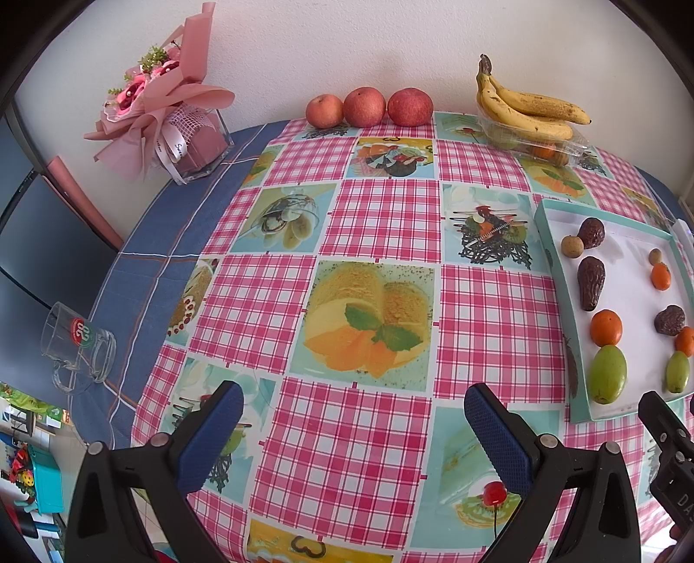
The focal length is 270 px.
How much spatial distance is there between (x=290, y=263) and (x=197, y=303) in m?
0.121

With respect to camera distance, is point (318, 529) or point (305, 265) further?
point (305, 265)

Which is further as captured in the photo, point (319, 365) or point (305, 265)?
point (305, 265)

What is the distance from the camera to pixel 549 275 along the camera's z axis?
0.696ft

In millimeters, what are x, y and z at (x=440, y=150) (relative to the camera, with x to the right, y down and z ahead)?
(127, -221, 318)

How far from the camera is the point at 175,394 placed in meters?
0.219

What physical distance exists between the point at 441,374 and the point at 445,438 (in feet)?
0.167

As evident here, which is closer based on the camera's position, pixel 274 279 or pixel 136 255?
pixel 274 279

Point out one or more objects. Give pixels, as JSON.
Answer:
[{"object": "glass mug", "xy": [75, 346]}, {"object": "clear box", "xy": [515, 138]}, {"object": "shallow teal-rimmed tray", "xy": [634, 274]}, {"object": "glass vase", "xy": [173, 116]}]

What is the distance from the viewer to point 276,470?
0.173m

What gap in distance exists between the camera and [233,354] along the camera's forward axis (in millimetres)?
233

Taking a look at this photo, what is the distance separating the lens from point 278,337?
0.233m

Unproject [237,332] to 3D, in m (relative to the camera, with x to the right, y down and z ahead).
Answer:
(-0.112, 0.027, 0.243)

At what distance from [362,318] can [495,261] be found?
0.464ft

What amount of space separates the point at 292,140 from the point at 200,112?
0.591 feet

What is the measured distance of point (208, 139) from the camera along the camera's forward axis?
1.237ft

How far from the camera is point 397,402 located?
0.190 m

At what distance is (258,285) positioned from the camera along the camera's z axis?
26.5 cm
